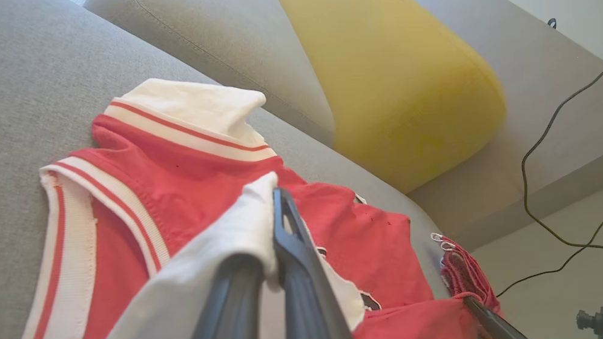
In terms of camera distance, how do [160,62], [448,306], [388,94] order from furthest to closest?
[388,94]
[448,306]
[160,62]

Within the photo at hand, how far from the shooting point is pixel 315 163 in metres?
0.414

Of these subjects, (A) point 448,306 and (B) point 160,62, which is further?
(A) point 448,306

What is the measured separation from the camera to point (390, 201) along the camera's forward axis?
22.67 inches

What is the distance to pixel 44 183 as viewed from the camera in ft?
0.446

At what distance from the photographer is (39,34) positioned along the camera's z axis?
192 mm

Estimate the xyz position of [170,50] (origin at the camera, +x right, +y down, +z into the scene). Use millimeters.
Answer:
(-208, -191, 450)

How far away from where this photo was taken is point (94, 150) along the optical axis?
159 millimetres

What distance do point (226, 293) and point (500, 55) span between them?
1.085 meters

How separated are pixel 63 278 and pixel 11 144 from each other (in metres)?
0.078

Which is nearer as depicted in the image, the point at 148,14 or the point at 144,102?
the point at 144,102

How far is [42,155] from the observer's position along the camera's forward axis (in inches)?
5.67

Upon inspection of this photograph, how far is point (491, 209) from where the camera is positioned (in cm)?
81.3

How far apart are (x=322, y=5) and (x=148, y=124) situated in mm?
1090

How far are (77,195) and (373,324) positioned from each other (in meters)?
0.243

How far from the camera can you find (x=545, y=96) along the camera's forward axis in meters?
0.794

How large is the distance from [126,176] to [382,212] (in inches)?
12.45

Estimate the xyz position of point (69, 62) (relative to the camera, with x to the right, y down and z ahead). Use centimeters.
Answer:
(-17.0, -7.9, 19.7)

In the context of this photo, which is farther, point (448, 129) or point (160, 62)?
point (448, 129)

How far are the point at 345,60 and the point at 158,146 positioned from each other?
81.1cm

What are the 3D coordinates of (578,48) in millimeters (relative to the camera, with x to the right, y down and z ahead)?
(693, -304, 780)

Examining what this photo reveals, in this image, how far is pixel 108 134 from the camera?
171 mm

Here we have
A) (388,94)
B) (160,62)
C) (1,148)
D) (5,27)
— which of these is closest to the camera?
(1,148)
